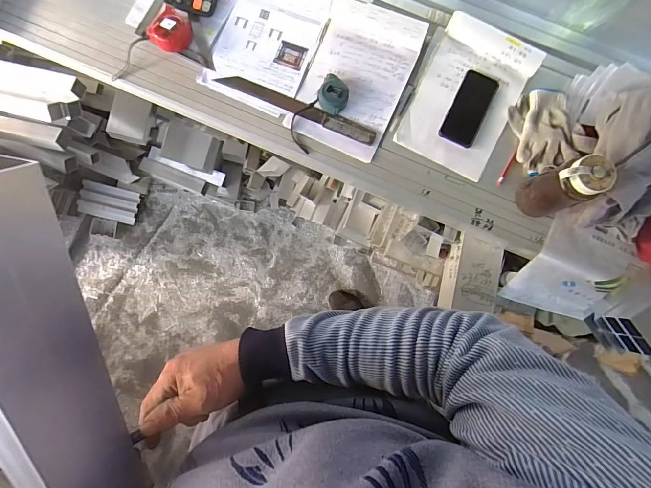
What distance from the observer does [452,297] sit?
2.679 ft

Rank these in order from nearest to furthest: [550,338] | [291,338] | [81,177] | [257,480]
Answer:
[257,480] → [291,338] → [550,338] → [81,177]

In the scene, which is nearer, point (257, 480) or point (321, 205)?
point (257, 480)

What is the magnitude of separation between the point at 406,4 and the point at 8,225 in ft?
2.964

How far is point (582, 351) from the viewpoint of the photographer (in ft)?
4.013

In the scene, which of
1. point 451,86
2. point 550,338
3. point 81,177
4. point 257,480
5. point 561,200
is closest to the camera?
point 257,480

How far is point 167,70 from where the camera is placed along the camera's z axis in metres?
0.769

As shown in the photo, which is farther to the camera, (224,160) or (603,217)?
(224,160)

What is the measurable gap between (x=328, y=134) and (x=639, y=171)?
0.579 meters

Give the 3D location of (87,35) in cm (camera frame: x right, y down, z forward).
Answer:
(-52.8, -46.1, 77.6)

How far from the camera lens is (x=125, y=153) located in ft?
3.974

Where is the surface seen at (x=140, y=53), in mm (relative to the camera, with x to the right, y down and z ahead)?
(-403, -415, 760)

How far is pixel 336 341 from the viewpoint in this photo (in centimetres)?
36.3

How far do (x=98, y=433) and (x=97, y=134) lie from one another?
1177 mm

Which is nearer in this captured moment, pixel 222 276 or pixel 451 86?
pixel 451 86

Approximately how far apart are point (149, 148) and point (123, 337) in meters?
0.713

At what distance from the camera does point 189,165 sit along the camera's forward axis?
1177 millimetres

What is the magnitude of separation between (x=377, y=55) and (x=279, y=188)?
62.2 cm

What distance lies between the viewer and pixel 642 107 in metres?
0.637

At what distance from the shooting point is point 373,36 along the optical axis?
2.491 feet

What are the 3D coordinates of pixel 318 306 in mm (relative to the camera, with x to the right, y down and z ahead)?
(-26, 233, 1307)

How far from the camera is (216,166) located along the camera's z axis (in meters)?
1.236

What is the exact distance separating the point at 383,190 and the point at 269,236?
65.1cm
